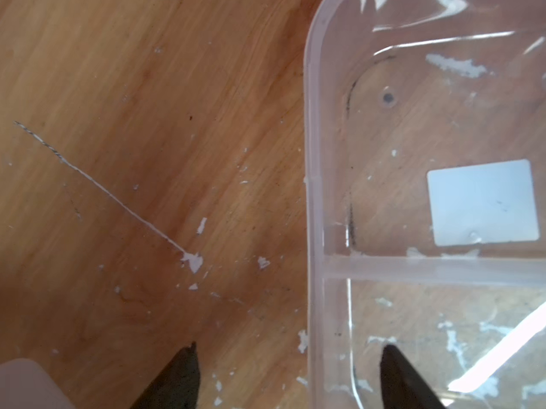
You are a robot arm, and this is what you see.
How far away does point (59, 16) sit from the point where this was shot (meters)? Somewhere near 0.212 m.
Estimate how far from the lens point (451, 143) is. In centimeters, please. Close to 13.8 cm.
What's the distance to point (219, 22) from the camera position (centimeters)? Approximately 17.6 cm.
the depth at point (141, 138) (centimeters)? Close to 18.9 cm.
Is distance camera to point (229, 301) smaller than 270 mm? Yes
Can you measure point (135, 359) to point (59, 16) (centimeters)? Somewhere around 22.9 cm.
